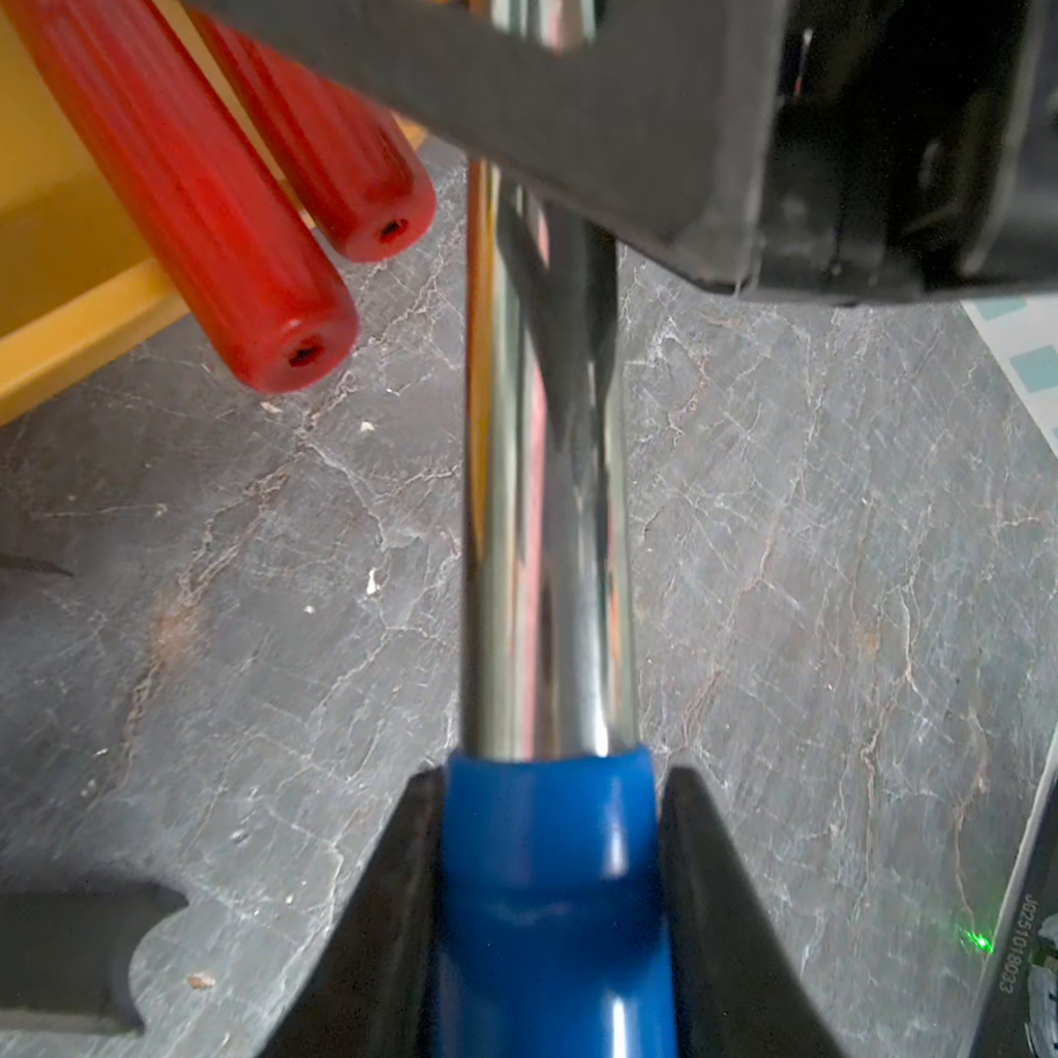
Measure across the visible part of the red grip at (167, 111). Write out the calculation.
Real span ≈ 2.5 cm
Endpoints: (94, 159), (208, 85)
Span in the image = √((208 - 94)² + (159 - 85)²) = 136 px
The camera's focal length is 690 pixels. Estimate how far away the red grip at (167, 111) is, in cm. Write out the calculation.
Distance from the camera = focal length × real span / span in the image = 690 × 2.5 / 136 = 12.7 cm
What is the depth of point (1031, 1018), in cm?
30.6
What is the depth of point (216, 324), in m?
0.124
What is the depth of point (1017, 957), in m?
0.319
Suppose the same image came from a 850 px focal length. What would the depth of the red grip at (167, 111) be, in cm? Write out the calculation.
Distance from the camera = focal length × real span / span in the image = 850 × 2.5 / 136 = 15.6 cm
